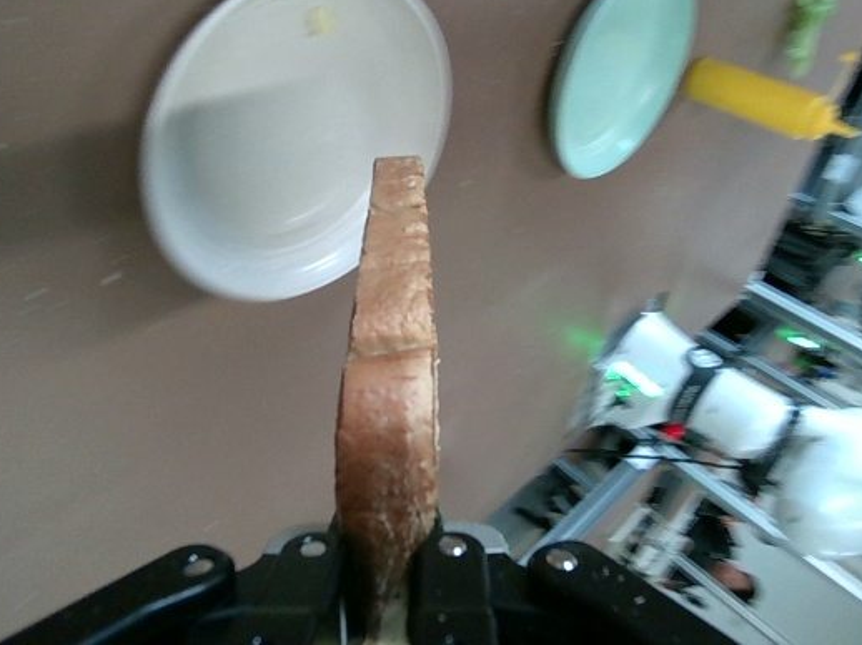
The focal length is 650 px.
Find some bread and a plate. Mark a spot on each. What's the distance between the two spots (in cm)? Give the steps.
Bread: pixel (388, 399), depth: about 12.0 cm
Plate: pixel (315, 75), depth: about 35.9 cm
Difference across the image: about 13.9 cm
Depth difference = 35.9 - 12.0 = 23.9 cm
Distance = sqrt(difference across the image^2 + depth difference^2) = sqrt(13.9^2 + 23.9^2) = 27.6 cm
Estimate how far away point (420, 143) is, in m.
0.43
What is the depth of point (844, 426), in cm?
87.8
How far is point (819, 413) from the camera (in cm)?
90.1
